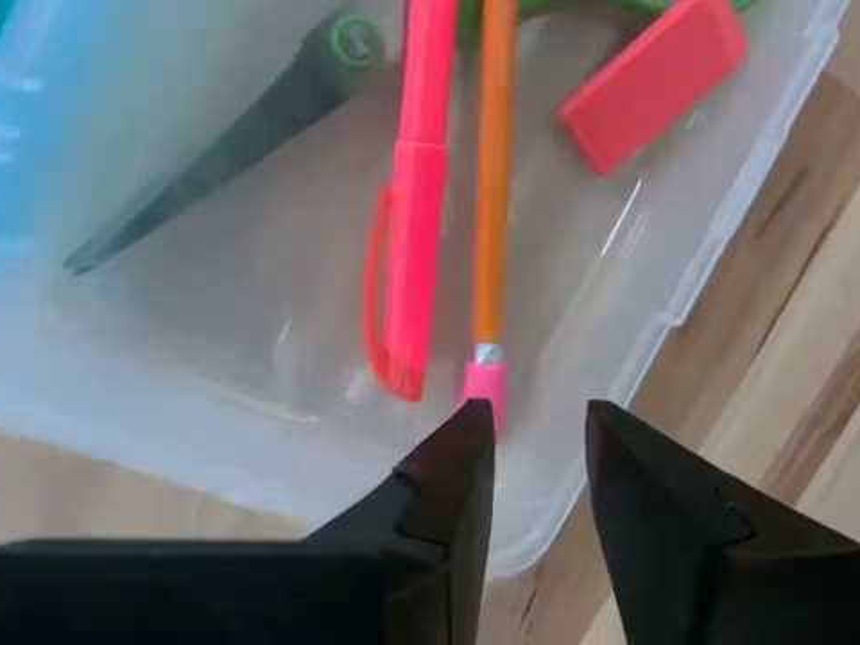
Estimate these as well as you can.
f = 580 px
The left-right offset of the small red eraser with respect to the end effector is 3.6 cm right.
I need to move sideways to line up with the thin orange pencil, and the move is 1.3 cm left.
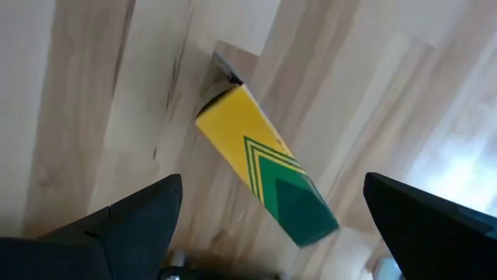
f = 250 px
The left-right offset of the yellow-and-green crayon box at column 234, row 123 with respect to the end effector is 1.9 cm left.
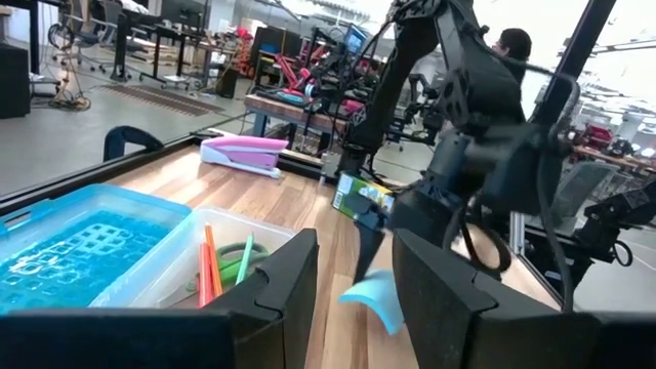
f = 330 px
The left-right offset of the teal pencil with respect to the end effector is 11.1 cm left.
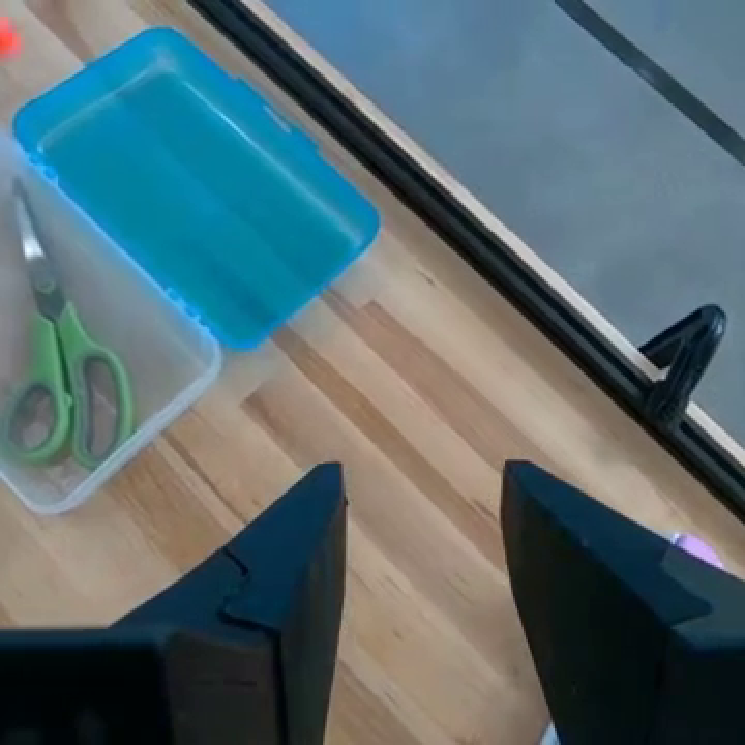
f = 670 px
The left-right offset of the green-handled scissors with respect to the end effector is 19.4 cm left.
